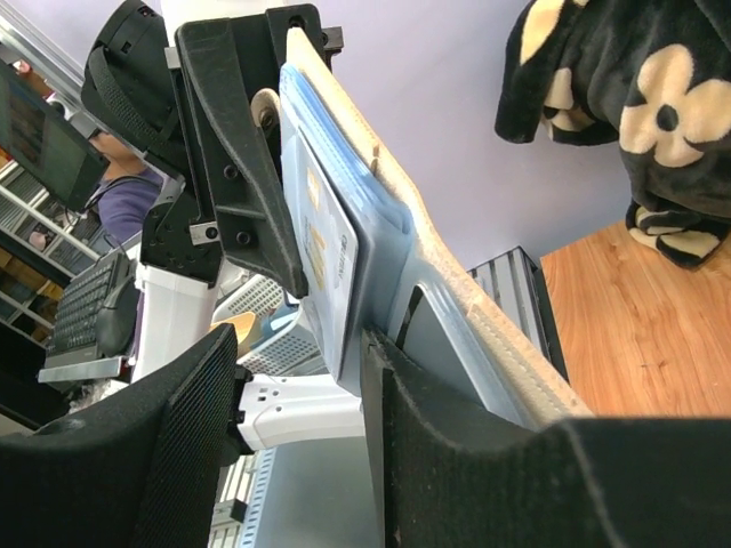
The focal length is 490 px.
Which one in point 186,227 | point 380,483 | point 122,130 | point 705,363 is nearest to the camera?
point 380,483

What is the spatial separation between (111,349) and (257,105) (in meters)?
0.443

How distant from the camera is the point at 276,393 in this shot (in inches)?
18.90

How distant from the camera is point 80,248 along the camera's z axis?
380.0 centimetres

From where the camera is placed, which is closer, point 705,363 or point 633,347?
point 705,363

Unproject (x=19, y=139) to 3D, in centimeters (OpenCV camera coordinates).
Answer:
(-45.3, -17.7, 59.9)

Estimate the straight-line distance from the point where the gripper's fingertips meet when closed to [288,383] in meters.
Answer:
0.357

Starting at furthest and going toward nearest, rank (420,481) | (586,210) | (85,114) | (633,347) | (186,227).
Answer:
(586,210) > (85,114) > (633,347) > (186,227) > (420,481)

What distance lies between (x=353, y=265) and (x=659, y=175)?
45.9 cm

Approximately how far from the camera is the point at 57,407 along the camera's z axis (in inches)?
146.02

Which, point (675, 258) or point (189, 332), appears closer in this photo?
point (189, 332)

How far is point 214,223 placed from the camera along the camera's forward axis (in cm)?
23.0

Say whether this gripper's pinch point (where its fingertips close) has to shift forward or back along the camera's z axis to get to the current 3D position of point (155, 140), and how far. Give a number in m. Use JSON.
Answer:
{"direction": "forward", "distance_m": 0.128}

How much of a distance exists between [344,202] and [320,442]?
2.297 ft

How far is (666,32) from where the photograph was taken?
391 mm

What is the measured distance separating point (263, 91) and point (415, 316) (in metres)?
0.129

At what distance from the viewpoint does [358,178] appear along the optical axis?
0.368 ft

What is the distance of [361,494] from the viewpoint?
2.087 feet

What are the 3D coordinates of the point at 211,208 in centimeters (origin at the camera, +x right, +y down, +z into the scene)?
(-7.3, -3.1, 22.8)

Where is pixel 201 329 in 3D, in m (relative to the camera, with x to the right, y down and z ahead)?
(-0.130, 0.044, 0.380)

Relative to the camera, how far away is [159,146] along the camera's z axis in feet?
0.915

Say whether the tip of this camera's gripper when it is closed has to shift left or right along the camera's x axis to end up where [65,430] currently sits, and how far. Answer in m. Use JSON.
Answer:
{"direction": "left", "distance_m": 0.022}

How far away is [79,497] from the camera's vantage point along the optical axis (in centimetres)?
5.3

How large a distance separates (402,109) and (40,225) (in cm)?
410.4

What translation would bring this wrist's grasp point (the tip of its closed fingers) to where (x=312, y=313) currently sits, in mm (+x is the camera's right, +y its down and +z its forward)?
(2, -5, 22)

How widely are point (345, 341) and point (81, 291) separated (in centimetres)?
71.1

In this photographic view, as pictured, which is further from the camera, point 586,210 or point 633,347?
point 586,210
